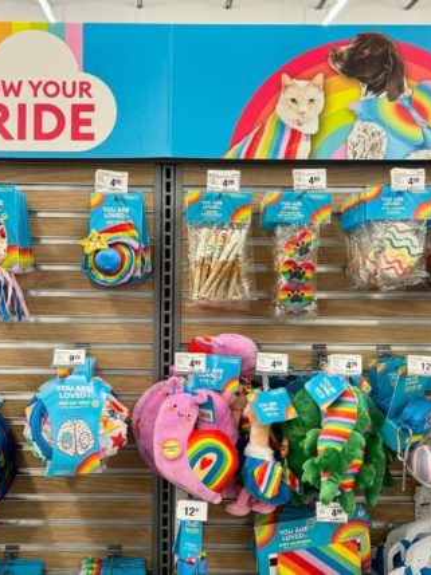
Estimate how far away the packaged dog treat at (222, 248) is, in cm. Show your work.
Edge pixels: (218, 191), (217, 305)
Real size ≈ 38.2 cm
Size in pixels = √((218 - 217)² + (305 - 191)²) = 114 px
Focal length ≈ 680 px
Depth = focal length × real size / size in pixels = 680 × 38.2 / 114 = 227.9 cm
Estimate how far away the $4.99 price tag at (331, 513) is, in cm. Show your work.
Edge pixels: (314, 513), (348, 515)
Real size ≈ 10.4 cm
Size in pixels = √((348 - 314)² + (515 - 513)²) = 34 px
Depth = focal length × real size / size in pixels = 680 × 10.4 / 34 = 208.0 cm
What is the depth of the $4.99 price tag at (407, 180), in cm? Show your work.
Edge pixels: (390, 178), (426, 180)
Real size ≈ 11.8 cm
Size in pixels = √((426 - 390)² + (180 - 178)²) = 36 px
Depth = focal length × real size / size in pixels = 680 × 11.8 / 36 = 222.9 cm
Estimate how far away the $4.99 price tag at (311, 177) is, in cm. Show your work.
Edge pixels: (292, 179), (327, 179)
Real size ≈ 11.8 cm
Size in pixels = 327 - 292 = 35 px
Depth = focal length × real size / size in pixels = 680 × 11.8 / 35 = 229.3 cm
